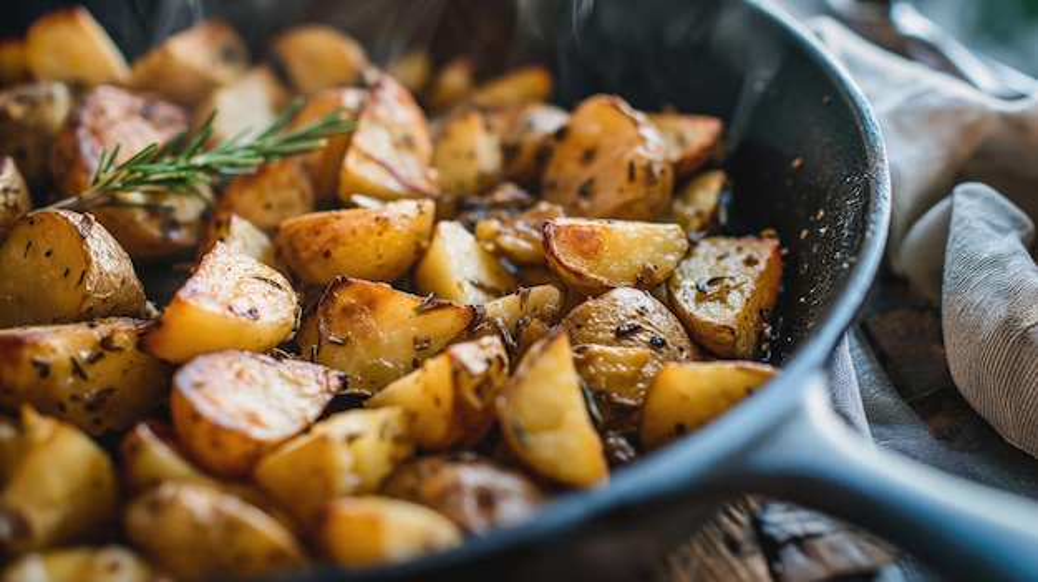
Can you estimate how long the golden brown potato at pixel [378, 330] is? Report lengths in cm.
4.2 cm, roughly.

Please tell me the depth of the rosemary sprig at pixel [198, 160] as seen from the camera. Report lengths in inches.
Roughly 15.0 in.

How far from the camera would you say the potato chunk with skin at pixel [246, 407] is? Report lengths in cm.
Its depth is about 30.3 cm.

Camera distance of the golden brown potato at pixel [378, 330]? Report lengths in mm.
About 339 mm.

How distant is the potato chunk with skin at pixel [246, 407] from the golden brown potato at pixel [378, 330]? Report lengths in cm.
Best guess: 4.6 cm.

